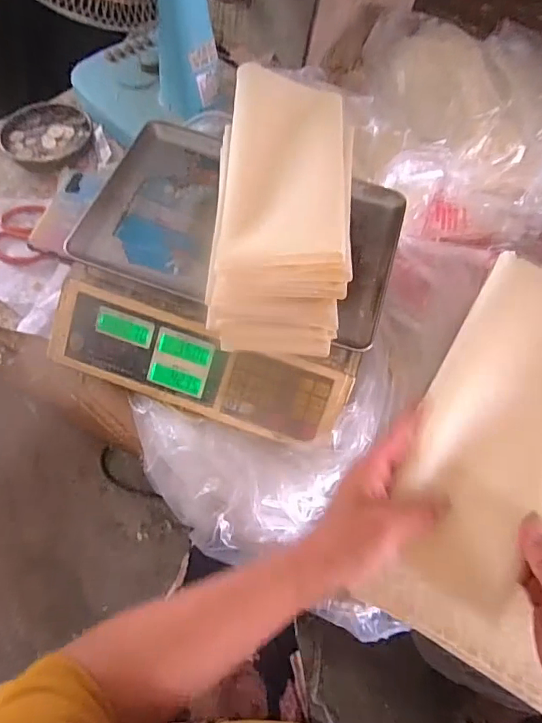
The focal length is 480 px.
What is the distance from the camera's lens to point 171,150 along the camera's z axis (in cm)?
57.6

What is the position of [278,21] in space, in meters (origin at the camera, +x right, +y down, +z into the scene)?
(0.012, -0.536, 0.750)

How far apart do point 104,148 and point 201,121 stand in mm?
154

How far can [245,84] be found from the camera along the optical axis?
1.568 feet

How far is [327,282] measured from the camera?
1.308 ft

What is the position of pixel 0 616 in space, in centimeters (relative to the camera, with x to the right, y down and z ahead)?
(-47.0, 44.2, 82.7)

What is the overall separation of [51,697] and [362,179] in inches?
23.15

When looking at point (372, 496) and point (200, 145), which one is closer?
point (372, 496)

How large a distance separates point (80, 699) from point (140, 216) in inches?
17.50

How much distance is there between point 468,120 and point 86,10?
0.549 metres

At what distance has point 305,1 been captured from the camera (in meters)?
0.710

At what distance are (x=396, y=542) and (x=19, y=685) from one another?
350 millimetres

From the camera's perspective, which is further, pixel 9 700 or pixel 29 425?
pixel 29 425

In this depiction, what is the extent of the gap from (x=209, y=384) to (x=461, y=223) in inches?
18.15

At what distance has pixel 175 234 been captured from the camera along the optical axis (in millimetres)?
532

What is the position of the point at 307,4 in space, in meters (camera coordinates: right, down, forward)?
(0.055, -0.533, 0.712)

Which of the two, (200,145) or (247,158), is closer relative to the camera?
(247,158)

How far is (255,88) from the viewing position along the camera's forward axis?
47.2cm

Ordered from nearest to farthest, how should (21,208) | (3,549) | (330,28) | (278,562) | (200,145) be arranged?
(278,562), (200,145), (21,208), (330,28), (3,549)

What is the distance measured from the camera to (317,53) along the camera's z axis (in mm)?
758

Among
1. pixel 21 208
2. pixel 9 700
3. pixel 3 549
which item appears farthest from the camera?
pixel 3 549

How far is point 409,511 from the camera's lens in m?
0.498

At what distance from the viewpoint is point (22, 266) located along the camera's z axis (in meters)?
0.624
